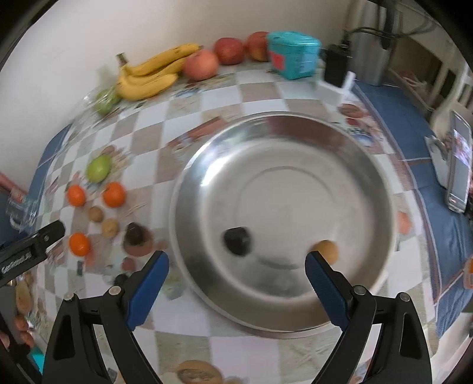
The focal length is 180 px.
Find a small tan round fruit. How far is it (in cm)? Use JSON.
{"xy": [111, 227], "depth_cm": 19.4}
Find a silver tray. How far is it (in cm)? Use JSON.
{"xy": [289, 177], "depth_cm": 19.9}
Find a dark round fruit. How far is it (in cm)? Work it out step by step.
Location: (237, 239)
Endpoints: (225, 244), (250, 239)
Apparent size = sqrt((250 - 225)**2 + (244 - 239)**2) = 25 px
Actual size ~ 2.4 cm
Depth = focal length * actual size / apparent size = 180 * 2.4 / 25 = 17.3 cm
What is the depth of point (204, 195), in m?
0.200
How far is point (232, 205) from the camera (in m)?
0.197
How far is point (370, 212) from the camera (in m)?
0.160
